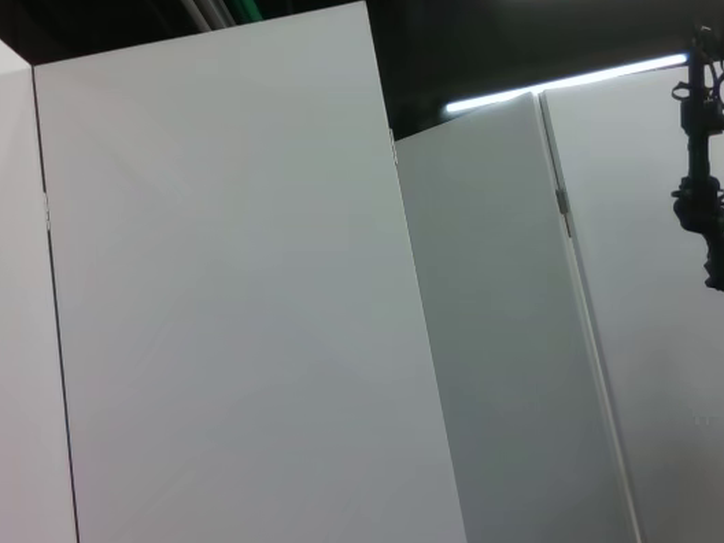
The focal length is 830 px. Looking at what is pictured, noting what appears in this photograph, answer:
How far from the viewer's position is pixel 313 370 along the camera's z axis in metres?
0.872

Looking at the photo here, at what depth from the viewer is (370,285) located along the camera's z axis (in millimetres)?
879

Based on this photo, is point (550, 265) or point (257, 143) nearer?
point (257, 143)

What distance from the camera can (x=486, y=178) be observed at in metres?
1.537

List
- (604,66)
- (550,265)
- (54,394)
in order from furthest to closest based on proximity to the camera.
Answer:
(604,66) > (550,265) > (54,394)

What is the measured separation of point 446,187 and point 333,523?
0.846 m

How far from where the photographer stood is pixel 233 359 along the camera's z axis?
34.55 inches

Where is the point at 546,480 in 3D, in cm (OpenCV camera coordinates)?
(31.8, 36.1, 144.8)

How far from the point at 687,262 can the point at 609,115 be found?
29.0cm

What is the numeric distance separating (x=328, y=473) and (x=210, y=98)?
1.383 feet

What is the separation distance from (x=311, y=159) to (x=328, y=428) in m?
0.286

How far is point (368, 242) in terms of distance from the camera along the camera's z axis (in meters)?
0.885

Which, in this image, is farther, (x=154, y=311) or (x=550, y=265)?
(x=550, y=265)

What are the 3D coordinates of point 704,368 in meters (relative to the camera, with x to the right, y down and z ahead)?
(0.567, 0.161, 1.396)

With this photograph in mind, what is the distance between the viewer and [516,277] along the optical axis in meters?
1.503

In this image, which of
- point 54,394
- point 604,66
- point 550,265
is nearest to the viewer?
point 54,394

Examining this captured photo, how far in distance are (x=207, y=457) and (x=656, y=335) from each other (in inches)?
34.06

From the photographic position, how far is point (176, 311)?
886mm

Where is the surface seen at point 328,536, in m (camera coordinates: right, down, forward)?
(-0.034, 0.267, 0.844)

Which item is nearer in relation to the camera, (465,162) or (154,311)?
(154,311)

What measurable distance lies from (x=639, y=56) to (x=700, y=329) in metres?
2.939

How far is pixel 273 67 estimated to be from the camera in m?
0.915

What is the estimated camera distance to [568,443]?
1.444m
